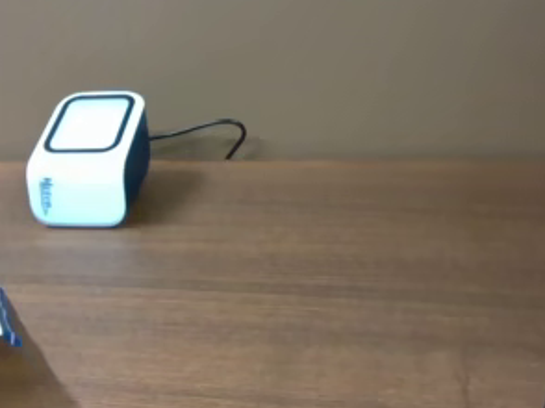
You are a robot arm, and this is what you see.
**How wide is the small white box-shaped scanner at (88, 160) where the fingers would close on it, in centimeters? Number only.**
10

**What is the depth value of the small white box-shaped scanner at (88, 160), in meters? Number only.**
0.51

